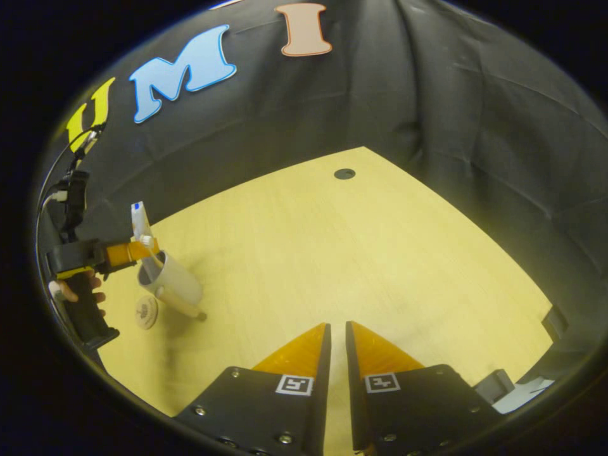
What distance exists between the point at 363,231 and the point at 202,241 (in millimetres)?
346

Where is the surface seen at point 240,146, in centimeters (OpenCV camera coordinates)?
(-19.4, -26.7, 53.2)

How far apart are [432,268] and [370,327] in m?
0.14

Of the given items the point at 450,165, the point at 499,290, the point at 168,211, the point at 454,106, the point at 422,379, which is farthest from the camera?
the point at 168,211

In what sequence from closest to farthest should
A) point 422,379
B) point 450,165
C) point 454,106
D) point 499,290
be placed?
point 422,379 → point 499,290 → point 454,106 → point 450,165

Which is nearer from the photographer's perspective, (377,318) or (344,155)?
(377,318)

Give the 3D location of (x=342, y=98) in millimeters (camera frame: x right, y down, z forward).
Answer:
(100, -471, 516)

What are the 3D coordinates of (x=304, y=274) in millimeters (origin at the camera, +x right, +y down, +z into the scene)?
(-1, 80, 302)

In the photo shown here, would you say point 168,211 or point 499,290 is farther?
point 168,211

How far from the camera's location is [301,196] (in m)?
0.46

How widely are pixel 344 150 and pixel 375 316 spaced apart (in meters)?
0.61

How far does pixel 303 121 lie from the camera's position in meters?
0.54

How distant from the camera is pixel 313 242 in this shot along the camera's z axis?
348 millimetres

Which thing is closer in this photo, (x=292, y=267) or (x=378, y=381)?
(x=378, y=381)

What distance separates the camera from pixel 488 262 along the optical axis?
0.720 ft

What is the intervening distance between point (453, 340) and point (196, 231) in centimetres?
55.7

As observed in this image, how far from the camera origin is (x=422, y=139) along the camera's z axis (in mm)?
496

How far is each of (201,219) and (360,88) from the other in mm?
648

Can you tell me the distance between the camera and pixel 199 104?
1.322 ft

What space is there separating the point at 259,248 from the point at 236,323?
0.16m

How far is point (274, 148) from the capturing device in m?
0.57

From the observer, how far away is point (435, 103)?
0.36 meters

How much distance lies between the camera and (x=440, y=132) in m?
0.41
